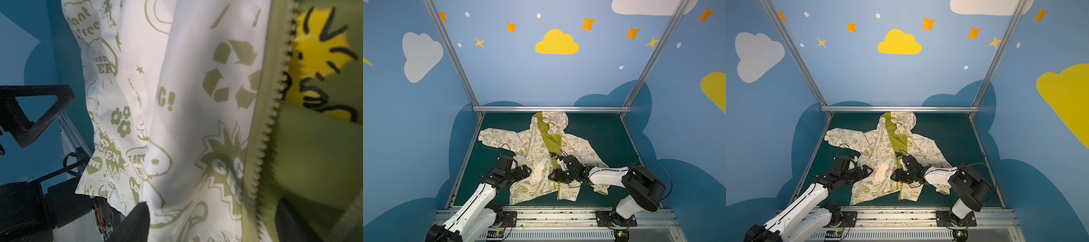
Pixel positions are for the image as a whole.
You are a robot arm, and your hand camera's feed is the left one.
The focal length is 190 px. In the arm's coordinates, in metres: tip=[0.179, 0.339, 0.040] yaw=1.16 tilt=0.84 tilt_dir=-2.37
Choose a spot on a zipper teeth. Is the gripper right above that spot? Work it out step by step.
Zipper teeth: at (268, 132)
Going straight down, the gripper lands at: (231, 191)
Offset right in the picture ~ 0.021 m
Offset up in the picture ~ 0.037 m
Picture right, in the arm's axes = (cos(yaw), sin(yaw)) = (cos(1.16), sin(1.16)) = (0.399, 0.917)
Picture up, in the arm's axes = (-sin(yaw), cos(yaw)) = (-0.917, 0.399)
Move = offset right * picture right + offset up * picture up = 0.021 * (0.399, 0.917) + 0.037 * (-0.917, 0.399) = (-0.026, 0.034) m
Goal = tip + move = (0.179, 0.339) + (-0.026, 0.034) = (0.153, 0.373) m
Distance to move = sqrt((-0.026)**2 + 0.034**2) = 0.043 m
Lined up (within 0.02 m)? 0.043 >= 0.02, so no
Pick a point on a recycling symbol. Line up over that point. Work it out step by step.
Recycling symbol: at (232, 72)
Going straight down, the gripper lands at: (231, 191)
Offset right in the picture ~ 0.008 m
Offset up in the picture ~ 0.061 m
Picture right, in the arm's axes = (cos(yaw), sin(yaw)) = (cos(1.16), sin(1.16)) = (0.399, 0.917)
Picture up, in the arm's axes = (-sin(yaw), cos(yaw)) = (-0.917, 0.399)
Move = offset right * picture right + offset up * picture up = 0.008 * (0.399, 0.917) + 0.061 * (-0.917, 0.399) = (-0.053, 0.032) m
Goal = tip + move = (0.179, 0.339) + (-0.053, 0.032) = (0.126, 0.371) m
Distance to move = sqrt((-0.053)**2 + 0.032**2) = 0.062 m
Already lined up (within 0.02 m)? 0.062 >= 0.02, so no
